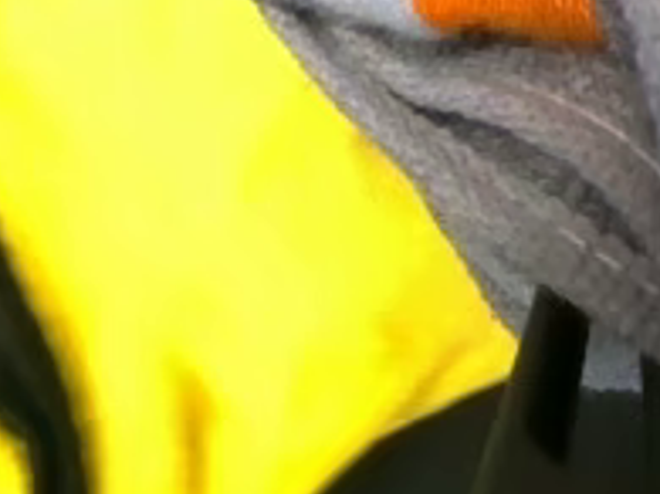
**How far does pixel x=208, y=360 lie from the point of view of this shot?**
25.5 centimeters

**How far does pixel x=184, y=116 lie from the point of view of this shot?**
26.0 centimeters

**how far apart pixel x=5, y=82 and pixel x=140, y=35**
2.9 centimeters

**For the log: distance between pixel x=194, y=235 and pixel x=28, y=221?**
3.4 centimeters

**the camera and pixel x=5, y=82 less than 10 centimeters apart?**
nope

**15 centimeters: is pixel x=140, y=35 farther than that from the camera?**
yep

**From this vantage point, how far off is pixel x=194, y=235?**
25.8 centimeters

**Find the distance between pixel x=28, y=221 and the camera.**
25.6 centimeters

